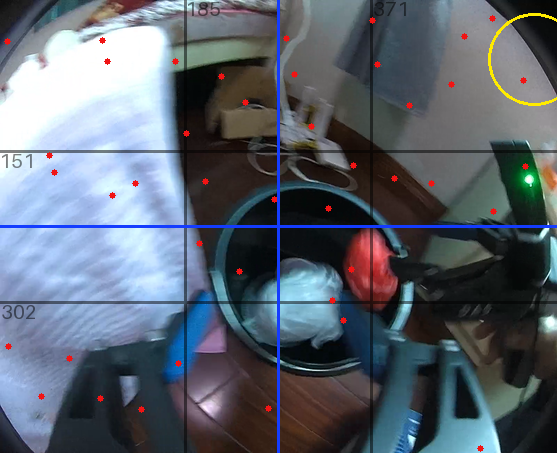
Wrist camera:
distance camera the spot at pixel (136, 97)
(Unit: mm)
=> 52 mm
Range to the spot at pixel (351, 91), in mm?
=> 625 mm
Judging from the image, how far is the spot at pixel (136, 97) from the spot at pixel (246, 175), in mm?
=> 586 mm
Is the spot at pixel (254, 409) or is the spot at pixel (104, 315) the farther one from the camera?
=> the spot at pixel (254, 409)
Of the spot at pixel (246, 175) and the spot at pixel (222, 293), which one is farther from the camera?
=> the spot at pixel (246, 175)
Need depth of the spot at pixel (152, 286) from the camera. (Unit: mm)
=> 137 mm
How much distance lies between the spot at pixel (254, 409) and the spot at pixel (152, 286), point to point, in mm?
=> 363 mm
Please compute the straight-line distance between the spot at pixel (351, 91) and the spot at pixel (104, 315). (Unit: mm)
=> 898 mm
